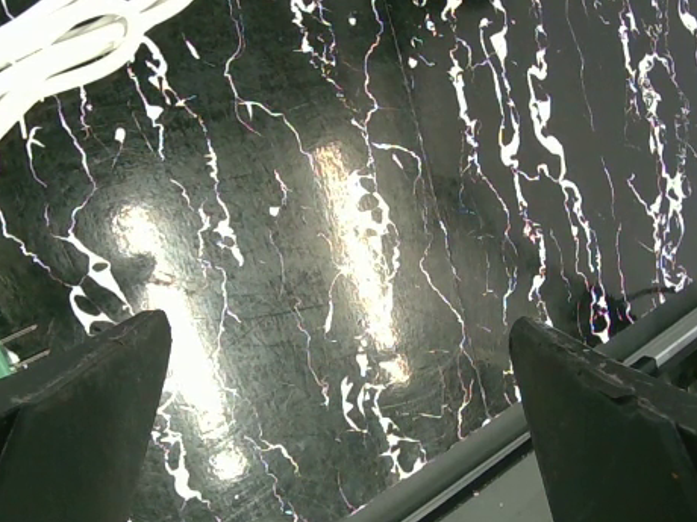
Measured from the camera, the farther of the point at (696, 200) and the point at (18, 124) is the point at (696, 200).
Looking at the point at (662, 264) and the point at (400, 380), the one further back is the point at (662, 264).
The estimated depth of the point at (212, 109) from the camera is 0.314m.
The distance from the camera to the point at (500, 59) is 0.417m.
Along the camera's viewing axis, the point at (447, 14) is 0.391m out.
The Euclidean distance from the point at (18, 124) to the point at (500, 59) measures 0.310m.
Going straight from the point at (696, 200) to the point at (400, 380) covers 0.365m.
